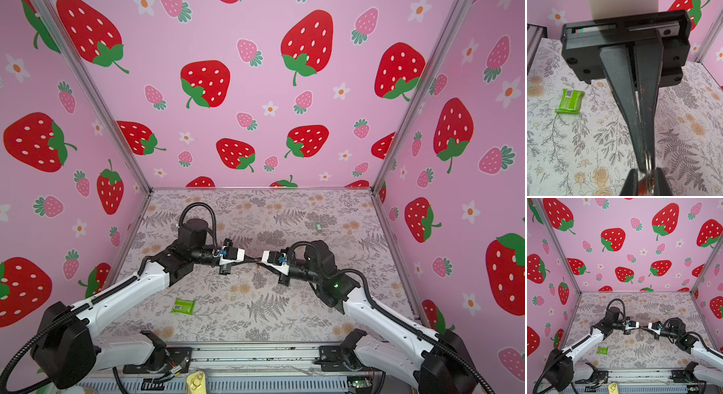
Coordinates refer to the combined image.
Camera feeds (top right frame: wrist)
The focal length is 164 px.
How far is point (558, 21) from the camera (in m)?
0.620
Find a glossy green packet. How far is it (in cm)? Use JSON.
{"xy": [569, 101], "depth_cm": 39.9}
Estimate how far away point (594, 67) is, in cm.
14.0
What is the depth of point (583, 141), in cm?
35.4
